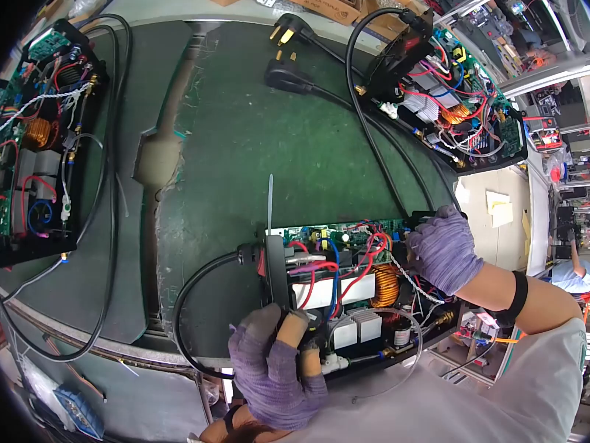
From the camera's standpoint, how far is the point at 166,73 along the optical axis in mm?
273

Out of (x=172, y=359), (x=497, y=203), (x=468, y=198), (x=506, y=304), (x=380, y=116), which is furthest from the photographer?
(x=497, y=203)

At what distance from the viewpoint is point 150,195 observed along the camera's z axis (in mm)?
332

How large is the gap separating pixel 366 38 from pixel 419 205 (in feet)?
1.343

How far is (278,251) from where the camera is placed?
195 millimetres

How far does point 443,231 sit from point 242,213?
267 millimetres

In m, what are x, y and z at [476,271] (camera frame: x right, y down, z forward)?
(0.226, 0.064, 0.213)

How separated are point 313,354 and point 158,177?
36.1 centimetres

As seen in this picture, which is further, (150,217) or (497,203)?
(497,203)

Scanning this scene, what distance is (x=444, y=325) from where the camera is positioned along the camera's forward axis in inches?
11.16

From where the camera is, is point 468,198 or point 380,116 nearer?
point 380,116

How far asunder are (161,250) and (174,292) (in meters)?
0.063

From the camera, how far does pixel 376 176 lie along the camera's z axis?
0.372 metres

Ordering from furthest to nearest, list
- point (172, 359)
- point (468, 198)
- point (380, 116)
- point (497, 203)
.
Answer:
1. point (497, 203)
2. point (468, 198)
3. point (380, 116)
4. point (172, 359)

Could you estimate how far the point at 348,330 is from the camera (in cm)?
25.8

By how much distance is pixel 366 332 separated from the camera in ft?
0.864

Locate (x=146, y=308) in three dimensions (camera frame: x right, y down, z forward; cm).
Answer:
(-23.5, 13.3, 27.9)

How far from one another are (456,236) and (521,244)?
117.4 cm

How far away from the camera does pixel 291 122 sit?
332 millimetres

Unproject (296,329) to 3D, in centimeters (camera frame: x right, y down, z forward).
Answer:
(0.0, 9.1, 17.6)

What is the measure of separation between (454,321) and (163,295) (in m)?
0.458

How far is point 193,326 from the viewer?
290 millimetres
